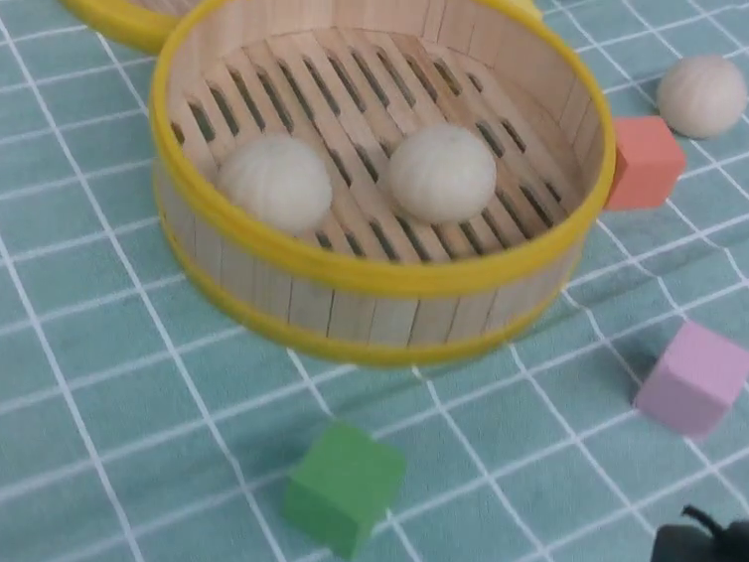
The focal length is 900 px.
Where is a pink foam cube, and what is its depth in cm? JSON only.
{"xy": [695, 382], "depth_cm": 38.5}
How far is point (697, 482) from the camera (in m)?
0.394
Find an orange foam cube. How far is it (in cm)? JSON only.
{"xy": [647, 171], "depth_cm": 47.1}
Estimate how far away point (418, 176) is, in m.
0.406
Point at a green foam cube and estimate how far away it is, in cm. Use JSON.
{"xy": [346, 477], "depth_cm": 33.4}
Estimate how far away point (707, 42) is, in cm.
60.2
